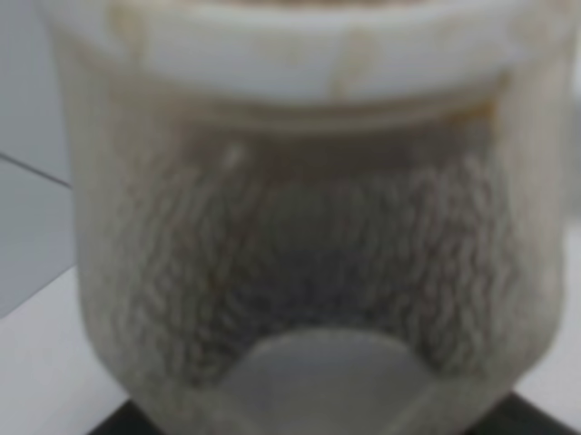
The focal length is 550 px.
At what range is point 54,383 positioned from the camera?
0.286 metres

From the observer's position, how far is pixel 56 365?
0.953 ft

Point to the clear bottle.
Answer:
(300, 235)
